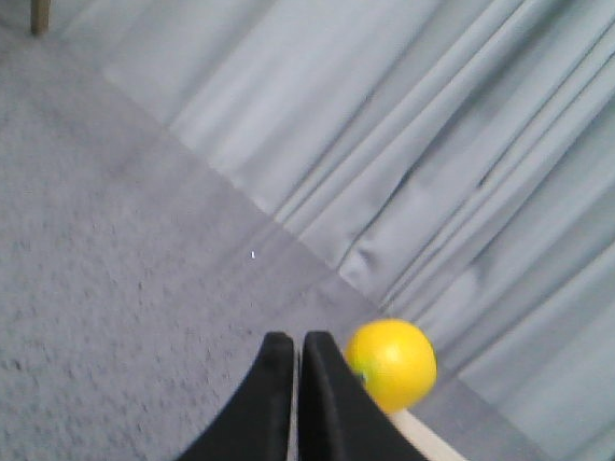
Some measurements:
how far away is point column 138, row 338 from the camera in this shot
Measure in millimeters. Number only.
292
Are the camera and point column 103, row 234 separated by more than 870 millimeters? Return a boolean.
False
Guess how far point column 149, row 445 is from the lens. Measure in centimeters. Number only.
24
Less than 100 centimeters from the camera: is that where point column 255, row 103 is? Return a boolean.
True
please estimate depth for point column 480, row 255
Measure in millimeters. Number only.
797
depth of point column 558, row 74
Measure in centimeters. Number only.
69
